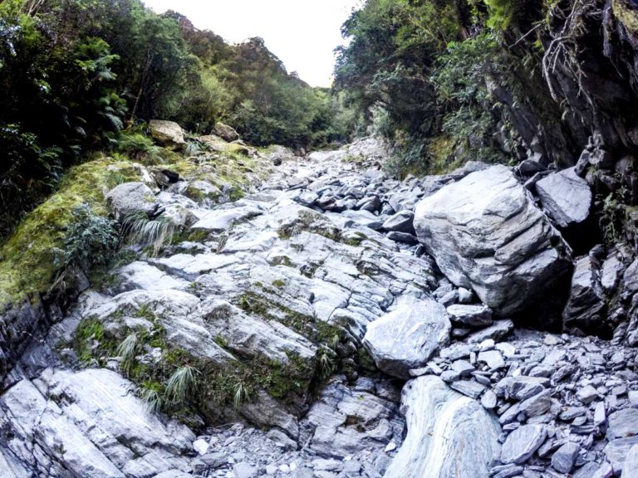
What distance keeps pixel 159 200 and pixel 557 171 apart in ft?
25.8

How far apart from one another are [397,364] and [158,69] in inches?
487

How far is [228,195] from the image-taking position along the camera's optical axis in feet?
31.3

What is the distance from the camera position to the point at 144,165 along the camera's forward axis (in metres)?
10.6

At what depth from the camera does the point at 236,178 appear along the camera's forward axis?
1105 centimetres

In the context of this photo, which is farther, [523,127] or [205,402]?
[523,127]

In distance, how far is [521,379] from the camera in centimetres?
399

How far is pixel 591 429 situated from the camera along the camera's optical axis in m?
3.22

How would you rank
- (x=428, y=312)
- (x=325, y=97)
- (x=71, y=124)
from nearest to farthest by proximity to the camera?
1. (x=428, y=312)
2. (x=71, y=124)
3. (x=325, y=97)

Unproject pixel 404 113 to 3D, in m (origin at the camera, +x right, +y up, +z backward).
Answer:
(2.79, 4.12, -12.43)

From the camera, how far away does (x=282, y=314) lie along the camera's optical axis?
17.1 feet

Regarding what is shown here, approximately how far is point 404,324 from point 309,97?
797 inches

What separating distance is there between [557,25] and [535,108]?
224 centimetres

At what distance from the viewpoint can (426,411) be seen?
13.1ft

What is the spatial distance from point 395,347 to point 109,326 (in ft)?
12.7

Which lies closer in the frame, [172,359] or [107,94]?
[172,359]

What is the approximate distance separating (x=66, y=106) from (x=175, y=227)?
415 centimetres

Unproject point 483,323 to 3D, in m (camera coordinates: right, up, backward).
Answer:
(2.23, -1.14, -5.15)

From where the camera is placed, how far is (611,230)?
5.34m

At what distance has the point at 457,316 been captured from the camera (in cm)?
523

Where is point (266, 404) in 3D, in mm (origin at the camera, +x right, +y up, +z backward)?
(-613, -1926, -4414)

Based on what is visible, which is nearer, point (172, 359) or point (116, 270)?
point (172, 359)

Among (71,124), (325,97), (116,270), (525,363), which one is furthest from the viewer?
(325,97)
